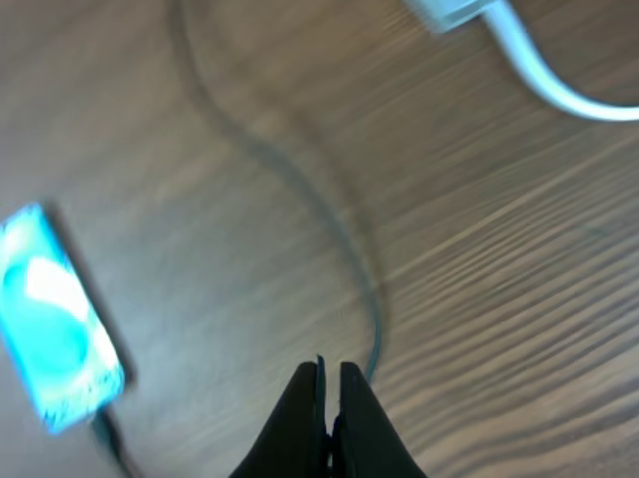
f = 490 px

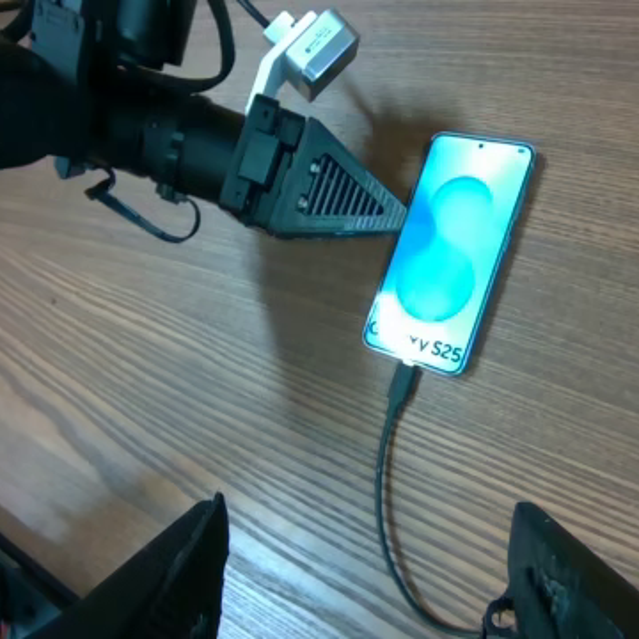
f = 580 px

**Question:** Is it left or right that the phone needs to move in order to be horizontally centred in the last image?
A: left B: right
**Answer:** A

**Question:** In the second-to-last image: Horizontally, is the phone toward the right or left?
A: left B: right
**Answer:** A

